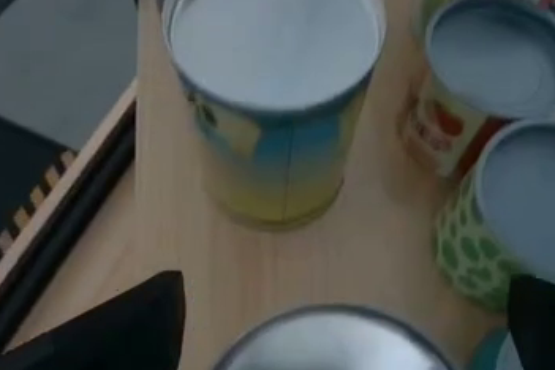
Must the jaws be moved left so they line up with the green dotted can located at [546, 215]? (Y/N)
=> N
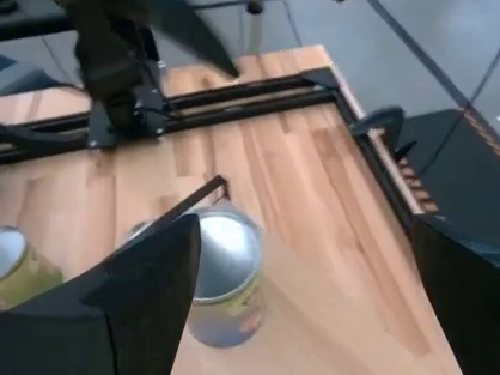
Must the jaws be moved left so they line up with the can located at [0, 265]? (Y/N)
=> Y
